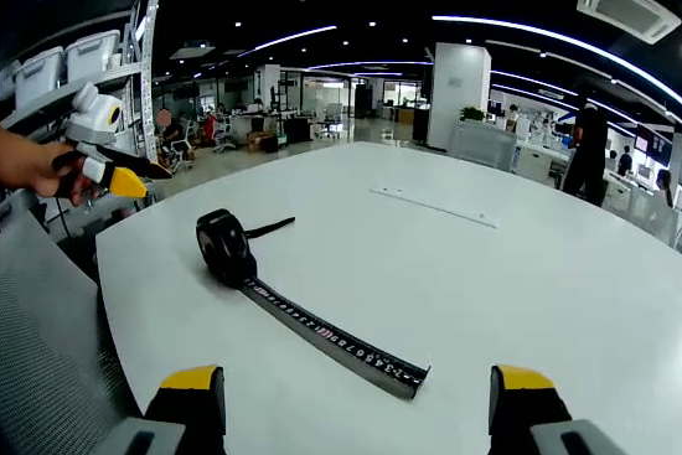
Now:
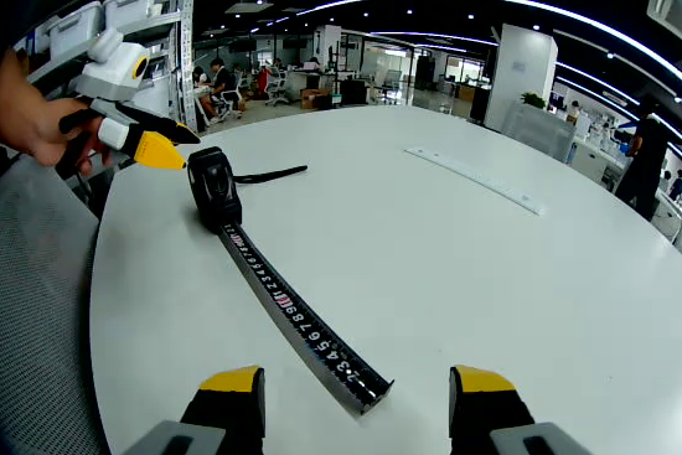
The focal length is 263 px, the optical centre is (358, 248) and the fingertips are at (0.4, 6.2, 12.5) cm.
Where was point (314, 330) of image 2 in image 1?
[358, 349]
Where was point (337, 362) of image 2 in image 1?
[384, 366]
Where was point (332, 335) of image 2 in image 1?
[373, 349]
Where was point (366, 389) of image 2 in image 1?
[411, 379]
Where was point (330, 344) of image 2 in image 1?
[374, 355]
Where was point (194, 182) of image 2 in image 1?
[209, 243]
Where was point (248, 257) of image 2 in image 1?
[278, 304]
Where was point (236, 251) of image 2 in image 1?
[264, 300]
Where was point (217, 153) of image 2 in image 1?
[227, 215]
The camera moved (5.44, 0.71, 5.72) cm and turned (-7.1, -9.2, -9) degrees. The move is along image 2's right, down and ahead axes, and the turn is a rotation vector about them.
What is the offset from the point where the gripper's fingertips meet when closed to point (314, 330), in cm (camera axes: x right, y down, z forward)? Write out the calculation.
Match in image 1: (358, 349)
Lens distortion: small
Corrected for the turn = (358, 349) rotated by (7.1, 9.2, 9) degrees = (387, 316)
Disparity in x = 387 - 314 = 73 px
Pixels from centre = 387 - 358 = 29 px
Depth = (focal length * move right - pixels from centre * move ahead) / disparity = (263 * 5.44 - 29 * 5.72) / 73 = (1430.72 - 165.88) / 73 = 1264.84 / 73 = 17.3 cm
Right of the camera ~ -3.1 cm
Down from the camera ~ 5.7 cm
From the fingertips = (right, down, depth) - fingertips = (-3.1, 5.7, 17.3) - (0.4, 6.2, 12.5) = (-3.5, -0.5, 4.8) cm
Would the fingertips close on that exact spot? no
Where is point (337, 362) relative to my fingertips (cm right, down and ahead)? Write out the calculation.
Match in image 1: (384, 366)
Lens distortion: small
Corrected for the turn = (384, 366) rotated by (7.1, 9.2, 9) degrees = (409, 337)
Disparity in x = 409 - 337 = 72 px
Pixels from centre = 409 - 358 = 51 px
Depth = (focal length * move right - pixels from centre * move ahead) / disparity = (263 * 5.44 - 51 * 5.72) / 72 = (1430.72 - 291.72) / 72 = 1139 / 72 = 15.8 cm
Right of the camera ~ -1.4 cm
Down from the camera ~ 7.4 cm
From the fingertips = (right, down, depth) - fingertips = (-1.4, 7.4, 15.8) - (0.4, 6.2, 12.5) = (-1.8, 1.2, 3.3) cm
Would the fingertips close on that exact spot? no
